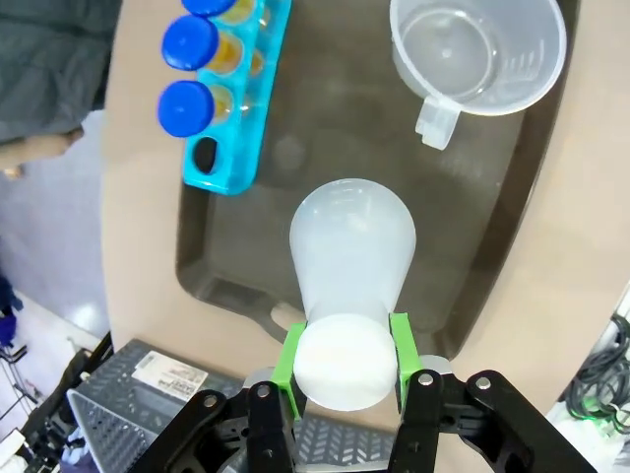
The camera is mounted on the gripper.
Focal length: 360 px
> So how much further back is pixel (x=240, y=369) than pixel (x=314, y=330), then? I need it in cm.
Around 28.9 cm, I think.
> How far is pixel (x=78, y=407) from me, looking through this camera? I need it in cm.
I'd say 33.3 cm.
> the depth at pixel (x=93, y=334)? I need it in cm.
181.4 cm.
